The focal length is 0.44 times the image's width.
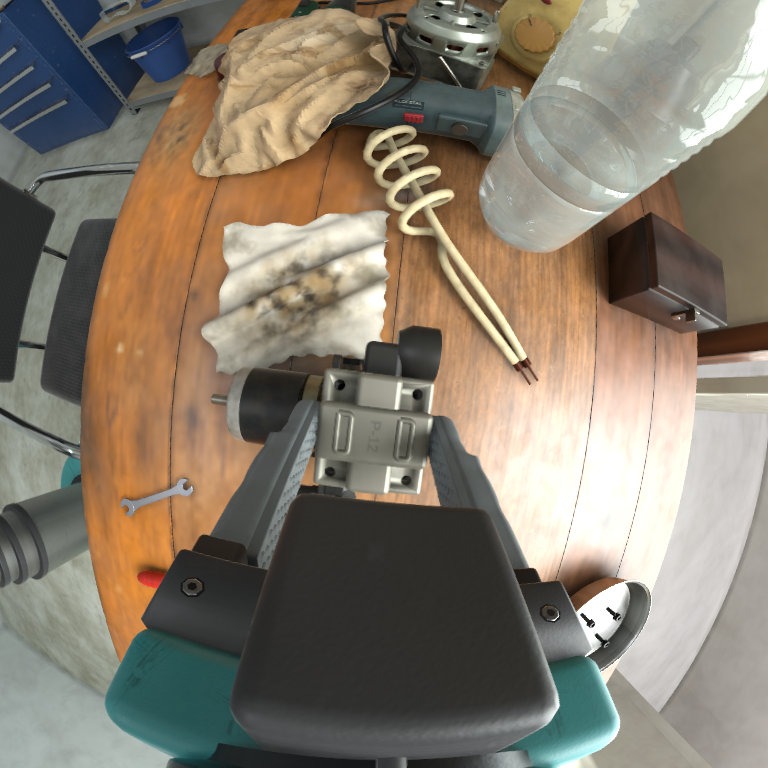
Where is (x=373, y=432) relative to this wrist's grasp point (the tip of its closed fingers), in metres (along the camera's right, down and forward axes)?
(0.000, 0.002, -0.015)

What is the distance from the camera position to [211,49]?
0.265 metres

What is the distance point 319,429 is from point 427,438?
4.9 cm

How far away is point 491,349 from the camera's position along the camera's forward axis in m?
0.280

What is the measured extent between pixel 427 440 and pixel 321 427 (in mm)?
49

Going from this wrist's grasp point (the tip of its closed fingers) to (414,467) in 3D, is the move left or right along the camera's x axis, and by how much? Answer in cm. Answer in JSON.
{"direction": "right", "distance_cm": 1.9}

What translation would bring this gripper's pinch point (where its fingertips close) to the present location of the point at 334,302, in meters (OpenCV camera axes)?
(-0.035, -0.085, 0.097)

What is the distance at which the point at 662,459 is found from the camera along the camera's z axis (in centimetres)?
29.1

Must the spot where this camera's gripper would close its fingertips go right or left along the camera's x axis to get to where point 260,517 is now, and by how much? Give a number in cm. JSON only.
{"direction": "left", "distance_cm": 2.8}

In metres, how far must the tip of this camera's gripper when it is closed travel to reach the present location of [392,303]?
0.139

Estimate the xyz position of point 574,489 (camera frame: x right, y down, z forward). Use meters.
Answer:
(0.185, 0.102, 0.283)

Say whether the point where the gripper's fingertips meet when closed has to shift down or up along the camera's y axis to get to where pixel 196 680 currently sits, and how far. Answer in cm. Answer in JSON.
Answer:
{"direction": "down", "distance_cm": 2.3}

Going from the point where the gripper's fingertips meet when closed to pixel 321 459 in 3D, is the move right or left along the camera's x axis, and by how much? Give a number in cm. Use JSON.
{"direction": "left", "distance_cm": 2.6}

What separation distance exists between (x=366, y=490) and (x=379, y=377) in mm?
53

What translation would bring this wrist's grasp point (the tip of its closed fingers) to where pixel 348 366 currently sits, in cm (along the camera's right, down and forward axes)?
(-1.9, -3.1, 6.4)

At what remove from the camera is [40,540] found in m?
0.347

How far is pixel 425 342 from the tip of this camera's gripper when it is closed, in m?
0.054

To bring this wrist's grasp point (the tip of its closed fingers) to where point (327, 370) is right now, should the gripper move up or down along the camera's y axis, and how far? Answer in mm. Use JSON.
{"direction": "up", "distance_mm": 26}

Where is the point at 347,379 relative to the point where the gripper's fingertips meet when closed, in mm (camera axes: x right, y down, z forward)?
(-13, -22, -5)

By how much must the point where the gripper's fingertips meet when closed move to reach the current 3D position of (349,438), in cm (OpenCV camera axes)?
(-1.1, 0.5, -1.7)
